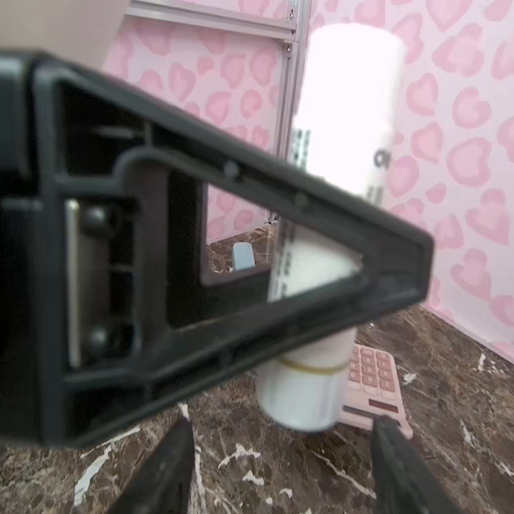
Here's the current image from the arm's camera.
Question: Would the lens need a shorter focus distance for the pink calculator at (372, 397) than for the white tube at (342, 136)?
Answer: No

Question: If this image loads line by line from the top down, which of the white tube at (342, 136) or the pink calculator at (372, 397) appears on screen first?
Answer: The white tube

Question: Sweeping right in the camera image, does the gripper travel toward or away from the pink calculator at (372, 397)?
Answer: Toward

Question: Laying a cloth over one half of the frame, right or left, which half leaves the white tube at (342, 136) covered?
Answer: Right

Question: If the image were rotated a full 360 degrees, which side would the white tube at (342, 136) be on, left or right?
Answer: Right

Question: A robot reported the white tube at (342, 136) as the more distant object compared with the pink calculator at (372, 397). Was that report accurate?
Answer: No

